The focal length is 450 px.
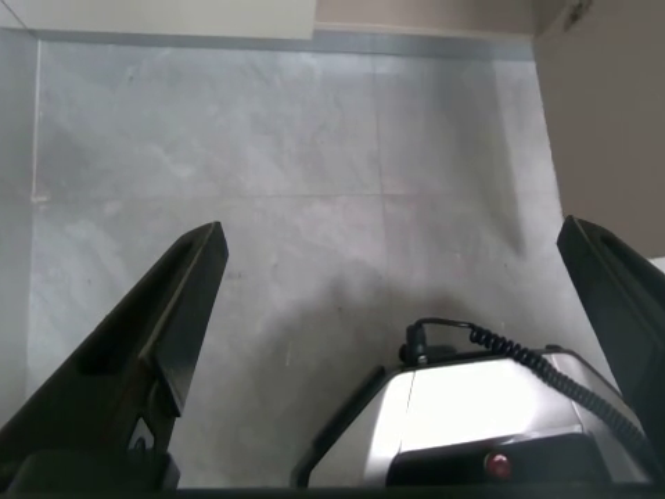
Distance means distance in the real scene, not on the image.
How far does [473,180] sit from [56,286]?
68.1 cm

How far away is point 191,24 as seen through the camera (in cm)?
61.4

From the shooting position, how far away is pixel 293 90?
76.9 centimetres

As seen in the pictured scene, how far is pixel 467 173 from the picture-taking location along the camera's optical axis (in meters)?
0.794

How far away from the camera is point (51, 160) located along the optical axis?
2.307 ft

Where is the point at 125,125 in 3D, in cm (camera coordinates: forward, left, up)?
(72.7, 32.1, 19.3)

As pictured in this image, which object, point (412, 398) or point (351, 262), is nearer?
point (412, 398)

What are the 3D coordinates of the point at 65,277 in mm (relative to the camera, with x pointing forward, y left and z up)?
(680, 386, -41)

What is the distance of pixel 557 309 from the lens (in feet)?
2.555

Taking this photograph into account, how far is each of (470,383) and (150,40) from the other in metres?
0.695

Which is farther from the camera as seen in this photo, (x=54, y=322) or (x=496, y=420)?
(x=54, y=322)

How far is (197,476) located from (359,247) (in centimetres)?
42.0

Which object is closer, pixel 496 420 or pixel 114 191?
pixel 496 420

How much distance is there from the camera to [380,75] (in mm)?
790

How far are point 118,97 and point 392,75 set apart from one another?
0.449m

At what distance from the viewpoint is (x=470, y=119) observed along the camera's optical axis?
2.648ft

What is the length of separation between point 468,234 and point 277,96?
1.312ft

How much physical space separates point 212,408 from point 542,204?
65.5 centimetres

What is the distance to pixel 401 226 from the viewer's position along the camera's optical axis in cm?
76.4

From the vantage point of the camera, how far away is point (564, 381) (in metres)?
0.508

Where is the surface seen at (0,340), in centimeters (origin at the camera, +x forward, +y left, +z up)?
(60.0, 42.2, -11.6)
